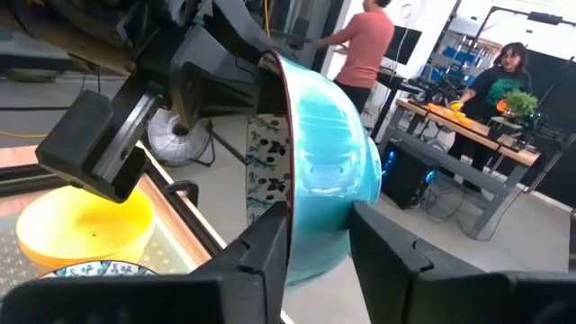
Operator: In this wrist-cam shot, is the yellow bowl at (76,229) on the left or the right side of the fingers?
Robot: Left.
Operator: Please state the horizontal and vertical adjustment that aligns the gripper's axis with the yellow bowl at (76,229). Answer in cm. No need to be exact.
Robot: Left: 25 cm; down: 12 cm.
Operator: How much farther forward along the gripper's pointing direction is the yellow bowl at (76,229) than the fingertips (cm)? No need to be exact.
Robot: 17 cm.
